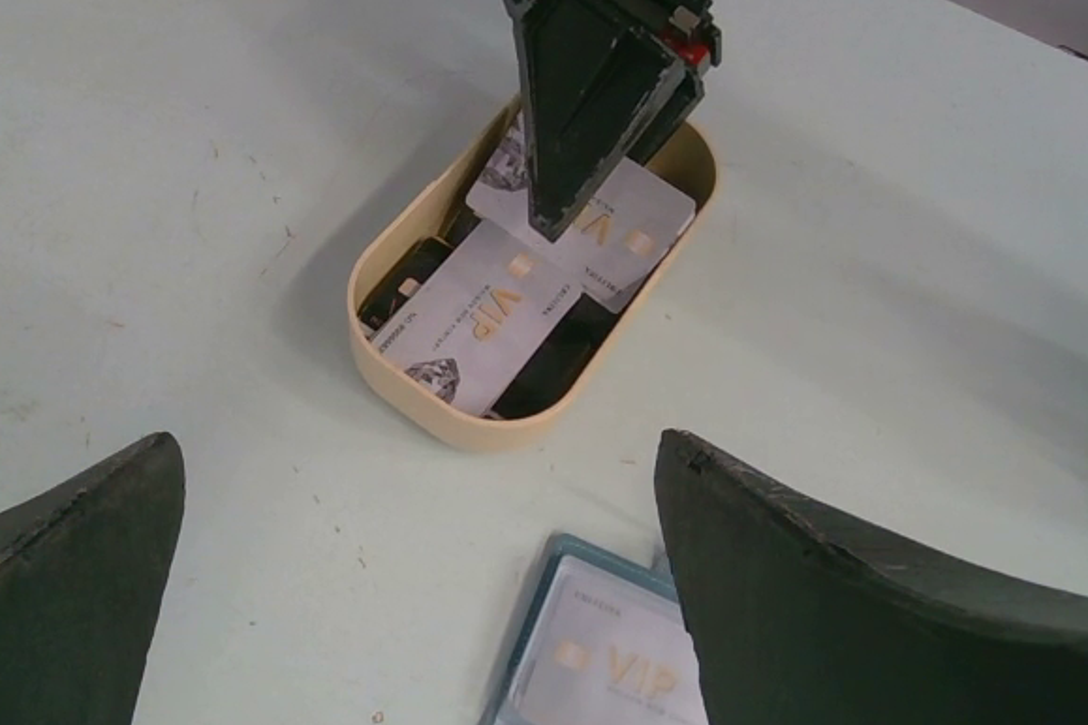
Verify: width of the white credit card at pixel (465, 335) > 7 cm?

nope

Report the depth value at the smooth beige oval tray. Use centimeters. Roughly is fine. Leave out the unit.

39

